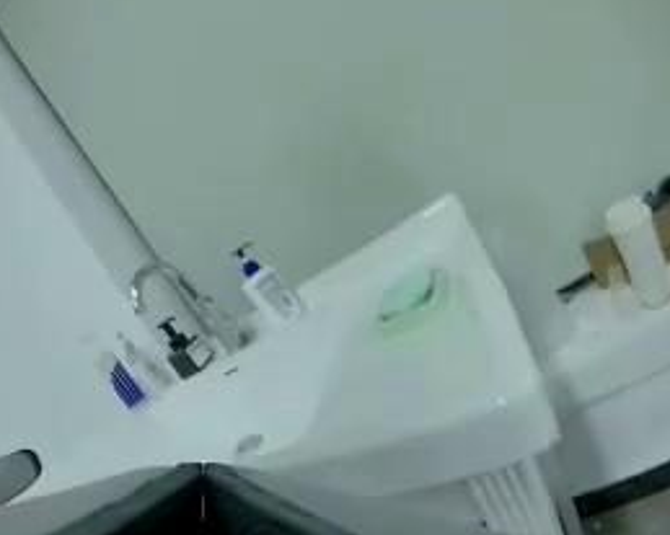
I need the actual distance from the surface at (231, 73) to the surface at (169, 52), not the on-screen one.
Answer:
18.1 cm.
How far back from the lens is the surface at (146, 448)?
Answer:
79.5 cm.
Would the surface at (190, 368) be more than 30 cm from the camera in this shot?
Answer:
Yep.
Does the surface at (169, 52) sit beyond the 180 cm mark from the camera?
Answer:
Nope.
need distance the surface at (376, 277) to the surface at (50, 127)
Answer:
102.6 cm.
Depth to the surface at (381, 189), please.
Answer:
86.9 cm.
From the viewpoint of this shot, is the surface at (376, 277) under 200 cm away?
Answer:
Yep.
